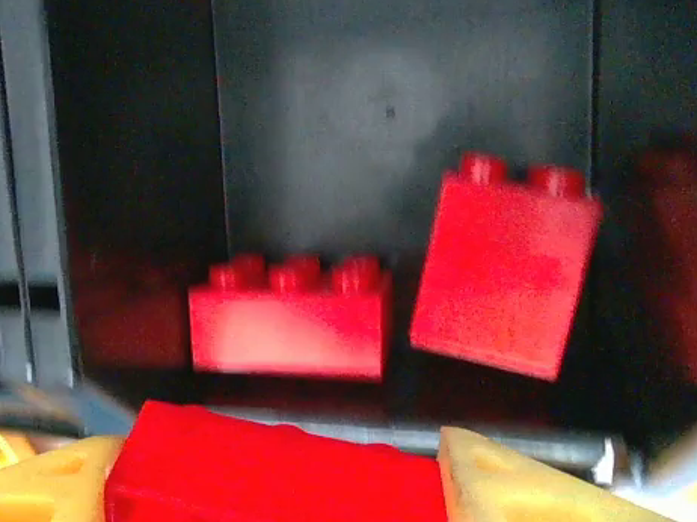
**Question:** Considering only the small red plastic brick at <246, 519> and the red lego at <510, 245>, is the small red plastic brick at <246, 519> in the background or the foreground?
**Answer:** the foreground

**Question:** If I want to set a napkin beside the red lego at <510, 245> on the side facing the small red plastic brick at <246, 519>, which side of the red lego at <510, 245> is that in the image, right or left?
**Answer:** left

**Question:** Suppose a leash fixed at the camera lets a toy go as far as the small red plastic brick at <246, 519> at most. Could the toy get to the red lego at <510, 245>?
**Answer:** no

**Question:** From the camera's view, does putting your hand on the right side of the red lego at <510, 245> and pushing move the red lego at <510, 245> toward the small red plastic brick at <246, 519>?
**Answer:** yes

